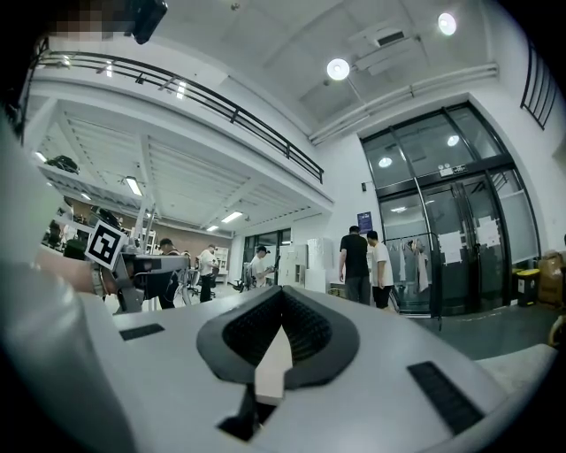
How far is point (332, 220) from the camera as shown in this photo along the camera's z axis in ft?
8.92

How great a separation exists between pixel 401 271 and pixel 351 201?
1547 mm

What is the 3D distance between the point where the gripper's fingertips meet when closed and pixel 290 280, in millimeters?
2870

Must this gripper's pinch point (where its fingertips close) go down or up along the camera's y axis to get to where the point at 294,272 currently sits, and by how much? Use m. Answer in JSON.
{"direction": "down", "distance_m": 0.980}

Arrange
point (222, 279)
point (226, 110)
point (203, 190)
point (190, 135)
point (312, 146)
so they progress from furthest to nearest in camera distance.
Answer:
point (222, 279) → point (312, 146) → point (203, 190) → point (226, 110) → point (190, 135)

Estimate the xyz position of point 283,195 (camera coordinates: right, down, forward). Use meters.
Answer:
(0.000, -0.597, 2.700)

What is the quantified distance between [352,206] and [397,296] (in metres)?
1.80

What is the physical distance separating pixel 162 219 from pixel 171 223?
370mm

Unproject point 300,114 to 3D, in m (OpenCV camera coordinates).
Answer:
(0.444, -2.897, 2.933)

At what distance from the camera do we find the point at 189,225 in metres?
4.57

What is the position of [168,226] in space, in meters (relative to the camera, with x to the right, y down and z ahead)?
(-4.195, 0.072, 3.988)

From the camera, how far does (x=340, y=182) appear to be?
9.074 ft

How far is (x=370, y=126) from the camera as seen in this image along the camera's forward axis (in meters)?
2.34

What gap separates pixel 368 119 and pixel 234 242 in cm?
541.9

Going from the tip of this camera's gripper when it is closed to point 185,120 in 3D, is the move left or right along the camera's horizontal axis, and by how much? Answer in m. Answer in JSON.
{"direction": "left", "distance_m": 1.091}

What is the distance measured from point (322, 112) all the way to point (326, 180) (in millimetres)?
2070

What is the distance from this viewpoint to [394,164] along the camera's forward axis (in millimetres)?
2119

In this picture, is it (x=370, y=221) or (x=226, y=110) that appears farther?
(x=370, y=221)

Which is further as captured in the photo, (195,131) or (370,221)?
(370,221)

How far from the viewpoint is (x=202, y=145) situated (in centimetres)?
121.4

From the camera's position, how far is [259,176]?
5.750 feet

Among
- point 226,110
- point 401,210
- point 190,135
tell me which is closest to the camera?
point 190,135

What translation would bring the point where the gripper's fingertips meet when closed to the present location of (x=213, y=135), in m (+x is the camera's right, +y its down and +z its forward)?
(-0.801, -1.076, 1.169)

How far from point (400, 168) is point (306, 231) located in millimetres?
2465

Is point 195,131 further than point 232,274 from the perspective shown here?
No

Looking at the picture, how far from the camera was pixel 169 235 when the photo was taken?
13.187 ft

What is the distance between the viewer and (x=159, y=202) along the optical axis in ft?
9.57
